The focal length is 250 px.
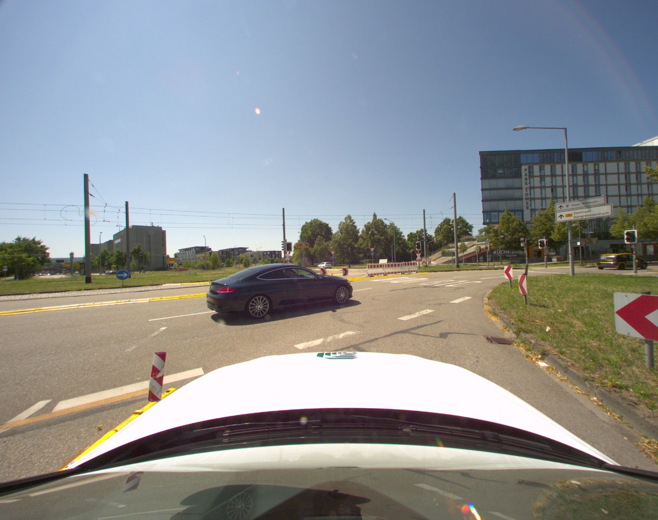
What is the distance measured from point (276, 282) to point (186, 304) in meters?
2.15

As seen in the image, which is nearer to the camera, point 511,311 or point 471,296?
point 511,311

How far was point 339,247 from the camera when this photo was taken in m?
59.8

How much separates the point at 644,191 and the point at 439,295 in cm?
9762

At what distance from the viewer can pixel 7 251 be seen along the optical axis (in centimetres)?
6408

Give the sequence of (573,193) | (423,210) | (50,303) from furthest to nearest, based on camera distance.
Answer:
(573,193), (423,210), (50,303)

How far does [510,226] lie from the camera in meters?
50.7

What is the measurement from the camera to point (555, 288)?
9448 millimetres

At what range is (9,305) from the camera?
9566 millimetres

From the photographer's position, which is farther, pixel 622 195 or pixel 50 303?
pixel 622 195

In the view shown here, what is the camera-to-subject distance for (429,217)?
34.3m

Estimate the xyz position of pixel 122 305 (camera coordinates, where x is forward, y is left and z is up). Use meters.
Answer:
(8.91, 7.62, -1.68)

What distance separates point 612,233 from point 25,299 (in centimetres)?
6634

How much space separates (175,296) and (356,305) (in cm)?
837

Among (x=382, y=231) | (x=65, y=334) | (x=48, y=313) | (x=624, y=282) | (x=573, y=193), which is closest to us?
(x=65, y=334)

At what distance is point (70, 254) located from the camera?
4714 cm

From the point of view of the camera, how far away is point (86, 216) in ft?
64.7

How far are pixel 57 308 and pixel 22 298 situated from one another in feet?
17.5

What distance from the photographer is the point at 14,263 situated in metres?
59.5

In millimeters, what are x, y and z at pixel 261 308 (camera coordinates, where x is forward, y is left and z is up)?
(6529, 1902, -1310)

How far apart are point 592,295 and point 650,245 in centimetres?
5271

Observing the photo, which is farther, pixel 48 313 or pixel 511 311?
pixel 48 313

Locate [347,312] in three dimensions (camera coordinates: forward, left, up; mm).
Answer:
(6866, -392, -1494)
